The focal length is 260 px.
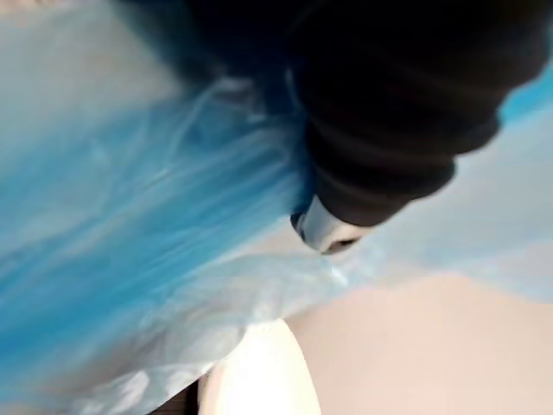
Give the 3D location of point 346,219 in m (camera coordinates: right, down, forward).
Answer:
(0.016, 0.001, 0.070)

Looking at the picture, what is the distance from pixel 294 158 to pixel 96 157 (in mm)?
59

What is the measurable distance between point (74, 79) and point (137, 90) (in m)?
0.013

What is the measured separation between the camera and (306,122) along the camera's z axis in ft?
0.215

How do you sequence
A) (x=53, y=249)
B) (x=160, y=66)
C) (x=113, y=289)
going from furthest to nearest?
(x=113, y=289)
(x=53, y=249)
(x=160, y=66)

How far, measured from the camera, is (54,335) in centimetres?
11.4

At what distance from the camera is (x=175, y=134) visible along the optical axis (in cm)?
7.8

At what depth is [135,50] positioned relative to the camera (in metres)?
0.060

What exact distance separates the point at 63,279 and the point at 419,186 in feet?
0.398

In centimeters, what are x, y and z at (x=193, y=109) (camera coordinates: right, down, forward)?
(-2.6, -3.0, 7.4)

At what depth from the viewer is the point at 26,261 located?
0.084 meters

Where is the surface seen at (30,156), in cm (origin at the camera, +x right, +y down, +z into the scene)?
(-6.5, -1.4, 6.6)

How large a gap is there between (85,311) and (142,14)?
11.6 centimetres

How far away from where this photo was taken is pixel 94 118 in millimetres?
68

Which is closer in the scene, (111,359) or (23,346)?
(23,346)

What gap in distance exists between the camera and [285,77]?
65 millimetres

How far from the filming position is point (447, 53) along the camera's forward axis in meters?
0.038

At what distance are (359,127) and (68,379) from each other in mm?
183

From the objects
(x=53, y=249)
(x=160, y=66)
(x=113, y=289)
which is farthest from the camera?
(x=113, y=289)

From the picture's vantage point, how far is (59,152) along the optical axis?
69 millimetres

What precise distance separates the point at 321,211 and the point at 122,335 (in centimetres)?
13.5

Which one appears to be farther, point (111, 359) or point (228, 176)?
point (111, 359)
